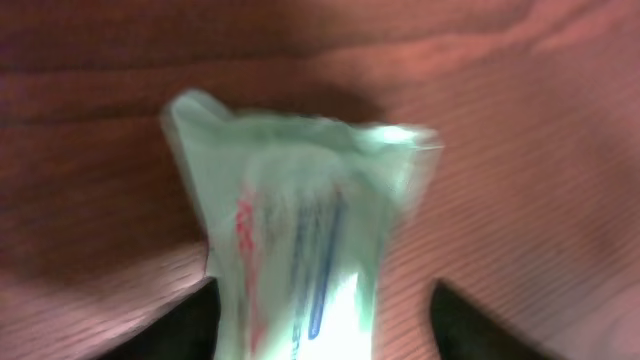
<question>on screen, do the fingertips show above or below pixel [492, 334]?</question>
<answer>above</answer>
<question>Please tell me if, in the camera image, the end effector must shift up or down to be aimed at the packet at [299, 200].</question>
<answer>up</answer>
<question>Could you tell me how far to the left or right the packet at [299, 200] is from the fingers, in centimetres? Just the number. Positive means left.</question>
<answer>+0.7</answer>
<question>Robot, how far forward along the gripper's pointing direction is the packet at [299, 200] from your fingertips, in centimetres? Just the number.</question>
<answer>3.1</answer>
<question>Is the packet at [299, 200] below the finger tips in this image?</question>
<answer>no</answer>
